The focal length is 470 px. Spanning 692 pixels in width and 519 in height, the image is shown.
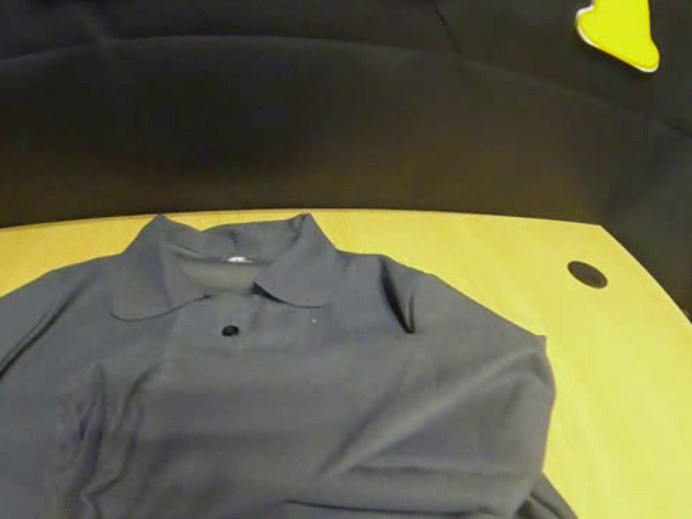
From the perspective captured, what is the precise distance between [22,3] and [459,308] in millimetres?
475

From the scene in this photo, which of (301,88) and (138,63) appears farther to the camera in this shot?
(301,88)

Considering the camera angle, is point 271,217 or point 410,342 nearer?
point 410,342

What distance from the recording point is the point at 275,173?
1.664ft

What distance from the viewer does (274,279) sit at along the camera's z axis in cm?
43.3

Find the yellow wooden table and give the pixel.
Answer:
(666, 426)

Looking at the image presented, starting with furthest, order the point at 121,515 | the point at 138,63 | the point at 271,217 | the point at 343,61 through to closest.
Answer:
the point at 271,217 → the point at 343,61 → the point at 138,63 → the point at 121,515

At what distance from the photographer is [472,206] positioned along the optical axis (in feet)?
1.97

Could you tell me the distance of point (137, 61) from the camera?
0.36m

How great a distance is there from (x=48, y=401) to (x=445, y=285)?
1.178ft

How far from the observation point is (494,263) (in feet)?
1.68

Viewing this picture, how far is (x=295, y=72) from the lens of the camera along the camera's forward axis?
1.353 feet

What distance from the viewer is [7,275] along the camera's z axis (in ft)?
1.33

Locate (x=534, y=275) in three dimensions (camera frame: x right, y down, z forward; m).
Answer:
(0.224, 0.010, 0.506)

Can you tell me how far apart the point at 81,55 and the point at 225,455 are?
1.299 ft

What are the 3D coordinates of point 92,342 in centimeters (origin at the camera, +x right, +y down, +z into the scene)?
(-20.6, 7.6, 33.0)

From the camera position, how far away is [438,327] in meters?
0.37

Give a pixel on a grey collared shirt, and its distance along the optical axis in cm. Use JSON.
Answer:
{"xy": [235, 411], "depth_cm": 28.0}

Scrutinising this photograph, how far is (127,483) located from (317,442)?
0.399 ft
